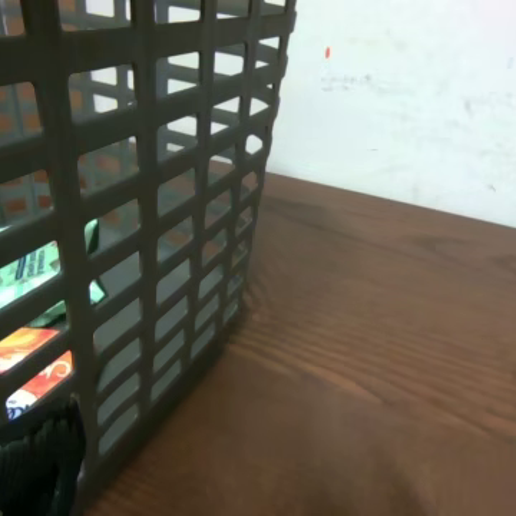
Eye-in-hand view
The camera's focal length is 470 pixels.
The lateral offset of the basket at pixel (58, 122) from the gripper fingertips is 6 cm to the left.
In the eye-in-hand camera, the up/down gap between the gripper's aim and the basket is 5 cm up.
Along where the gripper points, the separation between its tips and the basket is 5 cm.
